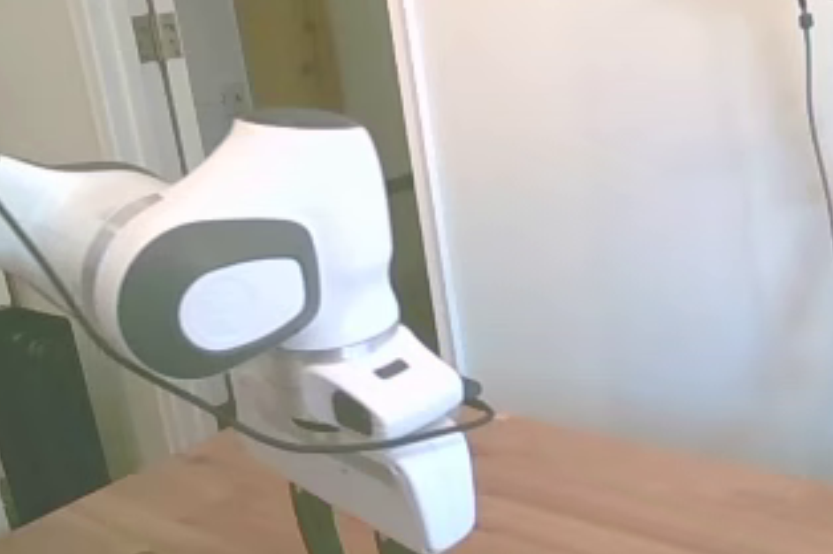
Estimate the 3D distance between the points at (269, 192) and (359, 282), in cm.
7.6
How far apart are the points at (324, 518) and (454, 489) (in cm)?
14.5
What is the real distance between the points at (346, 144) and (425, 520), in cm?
21.9
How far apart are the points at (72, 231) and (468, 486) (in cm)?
26.8
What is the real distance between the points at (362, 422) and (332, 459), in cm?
7.5
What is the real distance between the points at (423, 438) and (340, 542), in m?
0.169
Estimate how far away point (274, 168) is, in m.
0.559
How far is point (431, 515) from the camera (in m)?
0.594
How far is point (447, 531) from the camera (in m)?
0.602
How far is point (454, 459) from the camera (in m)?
0.603
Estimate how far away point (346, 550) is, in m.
0.728
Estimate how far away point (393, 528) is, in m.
0.628
